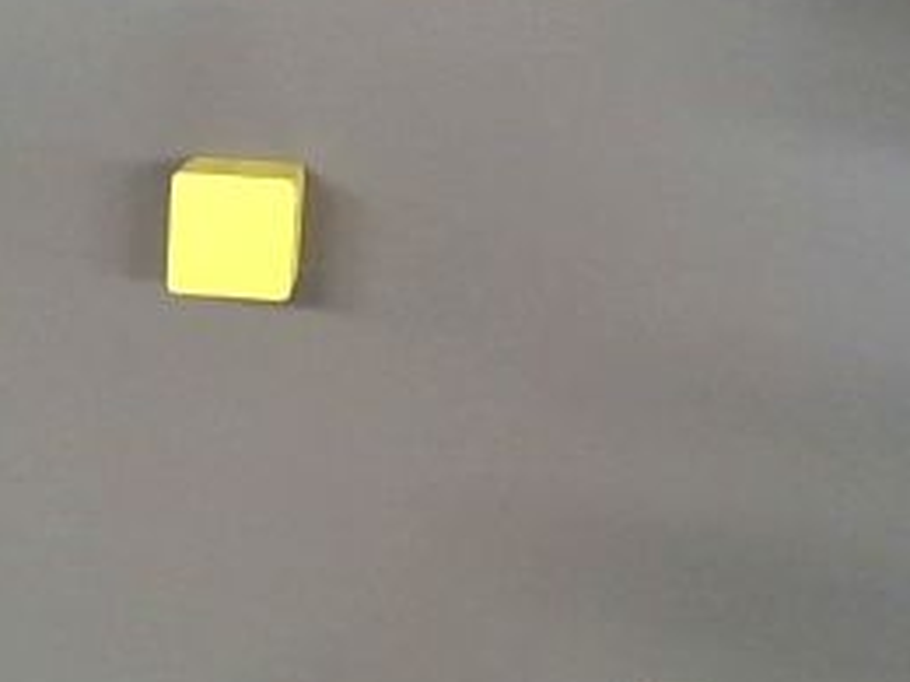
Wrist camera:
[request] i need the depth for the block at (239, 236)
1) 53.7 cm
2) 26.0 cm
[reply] 1
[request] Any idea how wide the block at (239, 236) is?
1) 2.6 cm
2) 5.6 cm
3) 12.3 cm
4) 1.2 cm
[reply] 2
